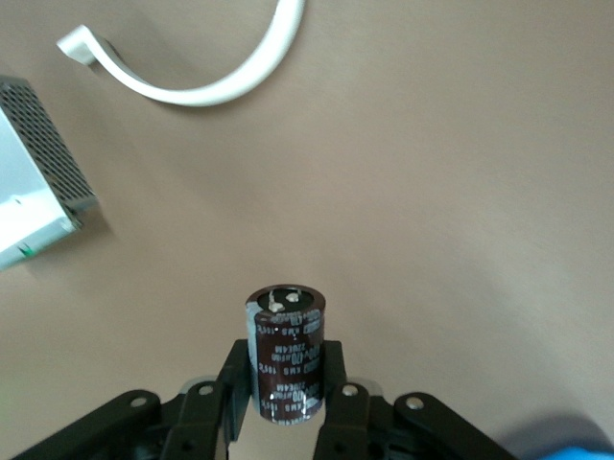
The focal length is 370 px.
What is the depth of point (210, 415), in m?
0.103
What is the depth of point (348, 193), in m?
0.277
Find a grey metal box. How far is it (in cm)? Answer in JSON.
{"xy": [35, 182], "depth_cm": 26.9}
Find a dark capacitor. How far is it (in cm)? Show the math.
Location: (286, 351)
Opposite edges: (285, 285), (285, 425)
Size in pixels = 425 - 285 = 140 px
True size ≈ 5.3 cm
Depth = focal length × true size / size in pixels = 370 × 5.3 / 140 = 14.0 cm
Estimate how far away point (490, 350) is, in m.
0.296
